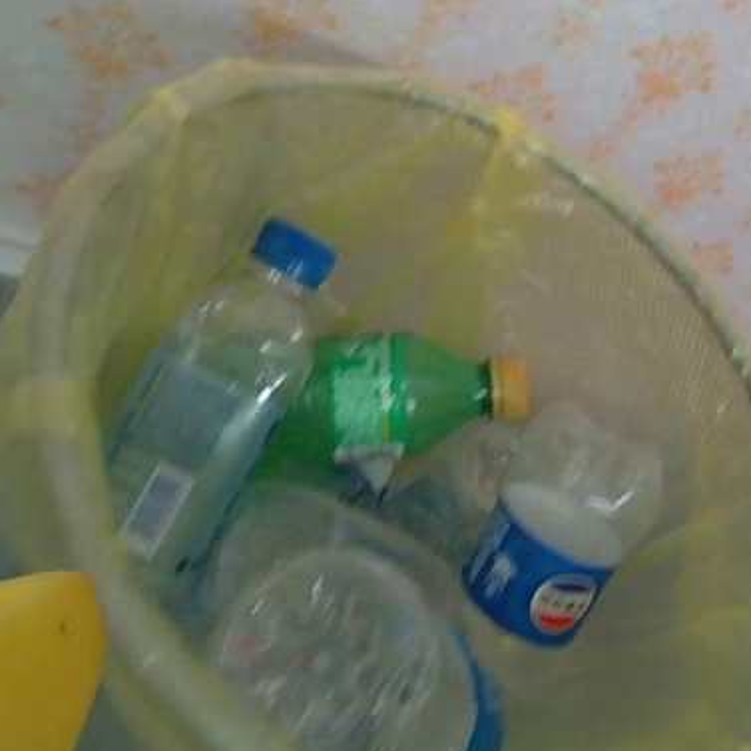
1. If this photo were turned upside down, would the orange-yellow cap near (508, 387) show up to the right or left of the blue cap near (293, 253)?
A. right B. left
B.
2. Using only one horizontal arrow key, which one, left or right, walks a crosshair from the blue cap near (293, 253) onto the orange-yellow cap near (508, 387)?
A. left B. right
B.
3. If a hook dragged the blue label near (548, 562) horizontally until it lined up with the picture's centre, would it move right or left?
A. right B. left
B.
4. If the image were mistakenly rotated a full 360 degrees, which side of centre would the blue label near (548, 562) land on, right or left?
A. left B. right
B.
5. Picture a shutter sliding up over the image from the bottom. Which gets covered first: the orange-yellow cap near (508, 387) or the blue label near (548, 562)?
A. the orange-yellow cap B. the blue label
B.
